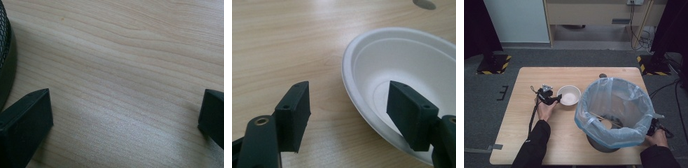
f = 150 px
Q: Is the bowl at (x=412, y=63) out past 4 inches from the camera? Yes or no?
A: yes
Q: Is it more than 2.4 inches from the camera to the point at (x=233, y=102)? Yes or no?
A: yes
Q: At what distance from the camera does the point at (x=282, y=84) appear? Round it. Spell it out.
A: six inches
